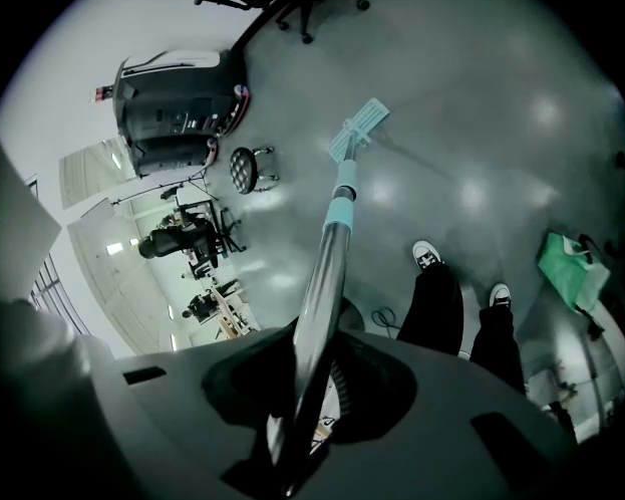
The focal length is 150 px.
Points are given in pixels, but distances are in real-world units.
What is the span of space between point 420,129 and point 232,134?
1.623 meters

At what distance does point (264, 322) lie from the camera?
2.890 meters

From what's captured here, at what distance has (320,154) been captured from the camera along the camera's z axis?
770mm

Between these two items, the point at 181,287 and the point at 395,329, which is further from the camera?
the point at 181,287

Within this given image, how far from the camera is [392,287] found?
2.603 feet

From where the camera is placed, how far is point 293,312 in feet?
5.686

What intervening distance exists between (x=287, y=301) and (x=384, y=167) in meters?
1.607

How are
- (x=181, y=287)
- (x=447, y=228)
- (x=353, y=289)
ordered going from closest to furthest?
(x=447, y=228), (x=353, y=289), (x=181, y=287)

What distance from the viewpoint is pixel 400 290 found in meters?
0.767

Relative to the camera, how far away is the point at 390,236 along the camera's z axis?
70.6cm

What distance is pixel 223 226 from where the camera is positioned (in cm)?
185.1

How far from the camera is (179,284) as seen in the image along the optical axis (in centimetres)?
489.1

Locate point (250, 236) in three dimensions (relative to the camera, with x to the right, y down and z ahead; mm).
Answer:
(-723, -158, 1680)

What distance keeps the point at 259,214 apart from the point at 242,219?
0.420 metres

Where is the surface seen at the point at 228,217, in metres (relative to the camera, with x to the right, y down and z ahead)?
(-1.171, -0.455, 1.922)

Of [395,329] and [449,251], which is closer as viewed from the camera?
[449,251]

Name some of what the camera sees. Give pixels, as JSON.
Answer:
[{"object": "green bag", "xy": [573, 269]}]

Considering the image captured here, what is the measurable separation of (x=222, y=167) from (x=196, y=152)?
385mm
